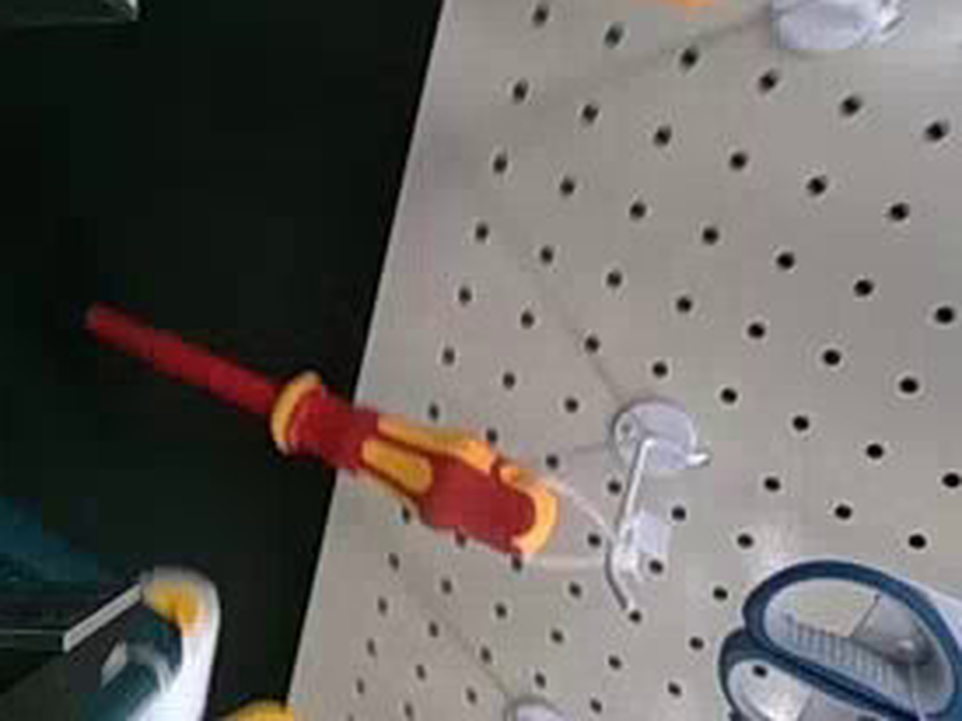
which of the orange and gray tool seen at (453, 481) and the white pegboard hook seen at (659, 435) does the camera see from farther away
white pegboard hook
